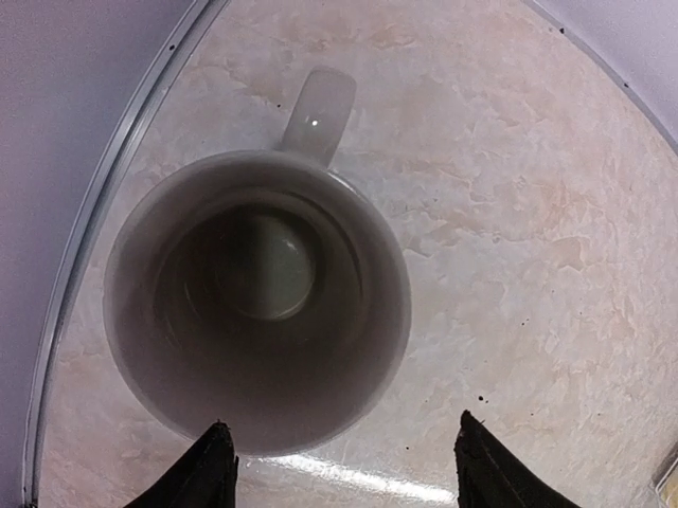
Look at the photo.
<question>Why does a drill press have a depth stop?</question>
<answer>It keeps the bit from drilling deeper than the set depth.</answer>
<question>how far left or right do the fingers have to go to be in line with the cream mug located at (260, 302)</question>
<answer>I'd say 2.0 in to the left.</answer>
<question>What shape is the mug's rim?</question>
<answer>The mug's rim is round.</answer>
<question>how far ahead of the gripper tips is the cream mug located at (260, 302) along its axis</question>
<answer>It's 5.3 in.</answer>
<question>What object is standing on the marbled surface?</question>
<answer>Mug</answer>
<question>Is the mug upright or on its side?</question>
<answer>Upright</answer>
